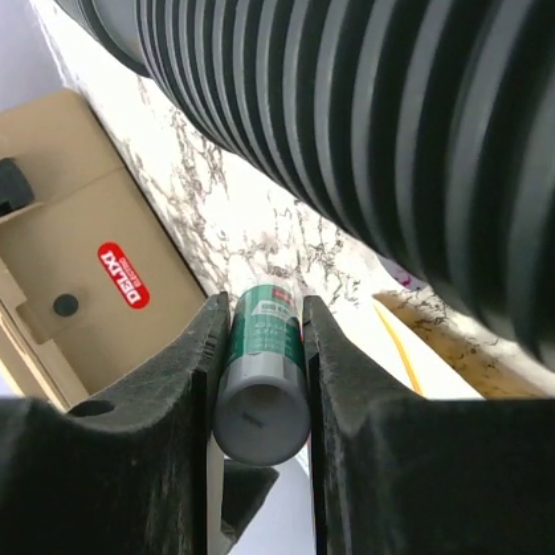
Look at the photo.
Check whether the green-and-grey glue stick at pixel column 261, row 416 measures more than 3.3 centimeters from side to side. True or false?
False
